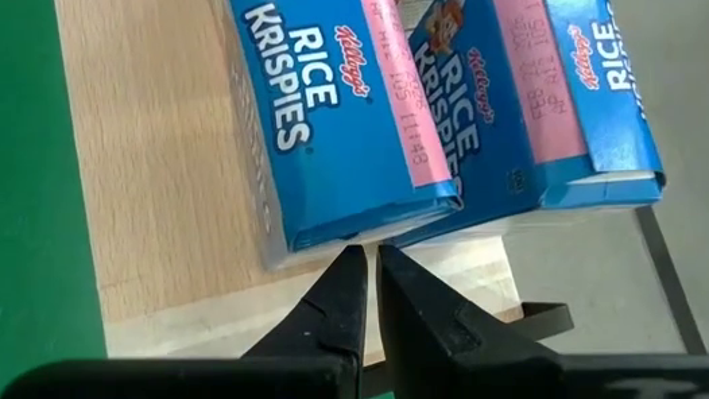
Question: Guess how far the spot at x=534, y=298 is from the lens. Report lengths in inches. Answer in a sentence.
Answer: The distance between the lens and the spot at x=534, y=298 is 49.6 in.

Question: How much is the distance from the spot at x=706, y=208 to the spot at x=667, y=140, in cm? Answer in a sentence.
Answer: The vector from the spot at x=706, y=208 to the spot at x=667, y=140 has a length of 25.0 cm.

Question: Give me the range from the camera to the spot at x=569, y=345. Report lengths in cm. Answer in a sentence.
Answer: The spot at x=569, y=345 sits 125.7 cm from the camera.

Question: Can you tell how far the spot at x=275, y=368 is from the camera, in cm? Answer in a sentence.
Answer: The distance from the camera to the spot at x=275, y=368 is 3.5 cm.

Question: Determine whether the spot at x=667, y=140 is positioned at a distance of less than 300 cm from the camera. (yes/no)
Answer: Yes

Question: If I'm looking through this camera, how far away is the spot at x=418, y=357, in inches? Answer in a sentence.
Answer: The spot at x=418, y=357 sits 2.9 in from the camera.

